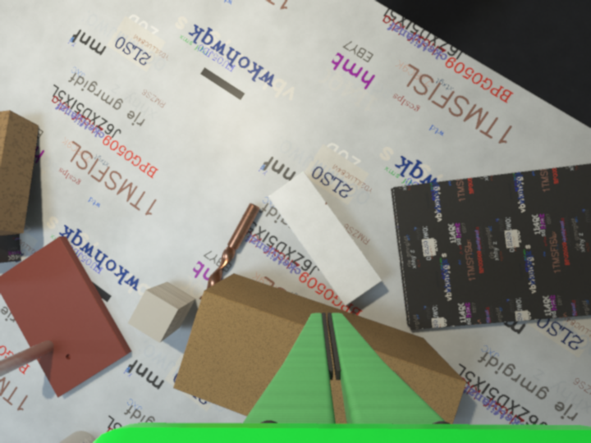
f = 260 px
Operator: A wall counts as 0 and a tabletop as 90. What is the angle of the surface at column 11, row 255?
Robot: 0 degrees
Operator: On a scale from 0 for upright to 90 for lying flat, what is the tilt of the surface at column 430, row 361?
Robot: 0 degrees
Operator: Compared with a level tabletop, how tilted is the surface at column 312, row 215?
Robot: 0 degrees
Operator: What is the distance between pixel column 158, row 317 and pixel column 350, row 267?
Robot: 7 in
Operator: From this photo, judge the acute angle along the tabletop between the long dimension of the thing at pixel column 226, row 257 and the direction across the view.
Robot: 61 degrees
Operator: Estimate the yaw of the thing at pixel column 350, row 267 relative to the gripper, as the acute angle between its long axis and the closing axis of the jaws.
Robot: 55 degrees
